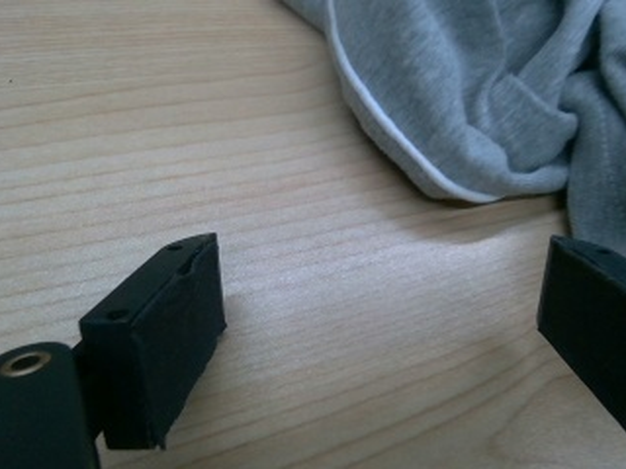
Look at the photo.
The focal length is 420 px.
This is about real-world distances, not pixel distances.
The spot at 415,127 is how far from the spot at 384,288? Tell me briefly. About 45 millimeters.
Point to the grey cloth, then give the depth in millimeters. 552,108, 113 millimeters
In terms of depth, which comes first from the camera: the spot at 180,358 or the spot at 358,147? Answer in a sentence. The spot at 180,358 is nearer the lens.
